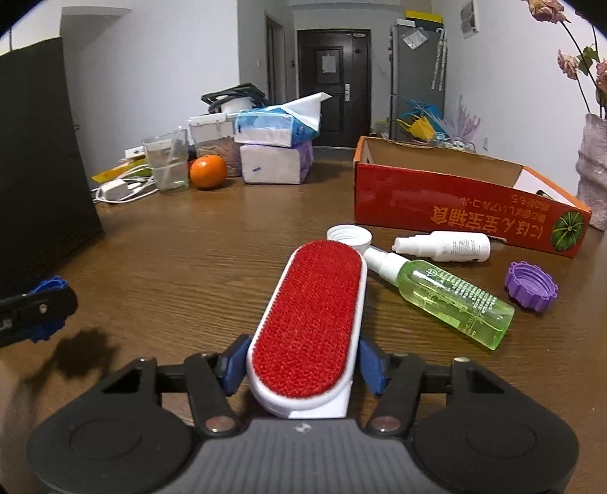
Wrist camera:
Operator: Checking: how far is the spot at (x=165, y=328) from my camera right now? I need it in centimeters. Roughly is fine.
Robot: About 19 cm.
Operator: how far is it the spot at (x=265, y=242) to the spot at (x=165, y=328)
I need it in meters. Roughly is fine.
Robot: I get 0.14 m.
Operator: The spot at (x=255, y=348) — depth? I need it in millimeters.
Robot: Roughly 121 mm from the viewpoint.
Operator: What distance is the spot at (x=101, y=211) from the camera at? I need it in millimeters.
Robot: Estimated at 413 mm.
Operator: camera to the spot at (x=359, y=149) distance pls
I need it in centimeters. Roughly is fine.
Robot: 33 cm from the camera.
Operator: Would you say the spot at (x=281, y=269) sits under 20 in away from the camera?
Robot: Yes.
